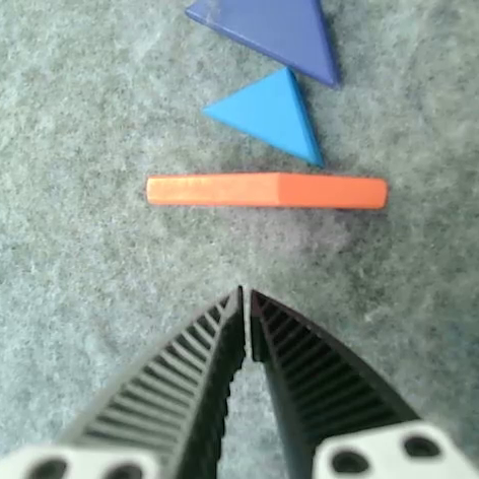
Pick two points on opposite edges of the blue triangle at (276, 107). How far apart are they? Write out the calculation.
True span ≈ 2.2 cm
Edge pixels: (261, 140), (293, 73)
Span in pixels = √((293 - 261)² + (140 - 73)²) = 74 px
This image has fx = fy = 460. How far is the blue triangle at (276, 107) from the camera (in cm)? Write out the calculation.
Depth = focal length × true span / span in pixels = 460 × 2.2 / 74 = 13.7 cm
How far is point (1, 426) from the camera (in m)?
0.19
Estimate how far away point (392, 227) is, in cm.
13.9
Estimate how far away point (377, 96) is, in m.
0.14
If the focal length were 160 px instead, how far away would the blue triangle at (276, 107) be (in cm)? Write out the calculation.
Depth = focal length × true span / span in pixels = 160 × 2.2 / 74 = 4.8 cm
